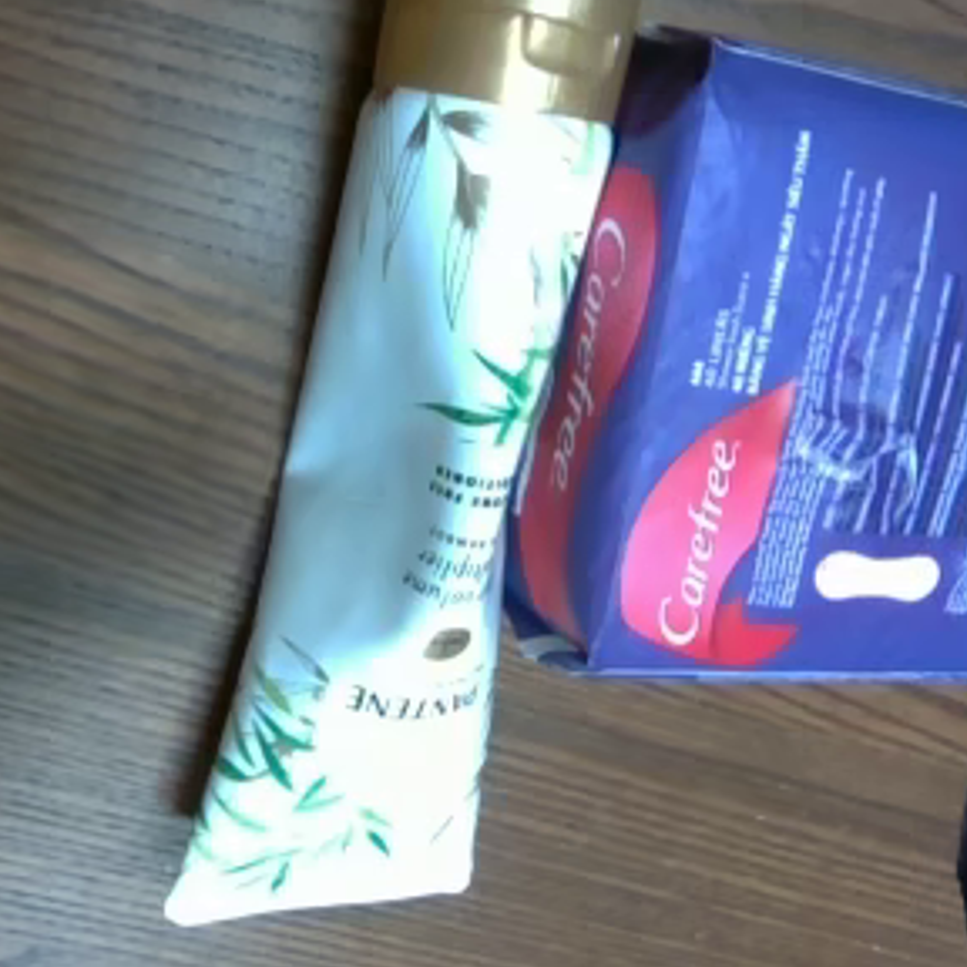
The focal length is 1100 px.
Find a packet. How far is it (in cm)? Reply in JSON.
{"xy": [810, 491], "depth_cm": 21.0}
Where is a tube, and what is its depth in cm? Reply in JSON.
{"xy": [340, 804], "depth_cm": 23.0}
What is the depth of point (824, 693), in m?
0.29
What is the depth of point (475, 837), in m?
0.28
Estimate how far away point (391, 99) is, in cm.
19.6
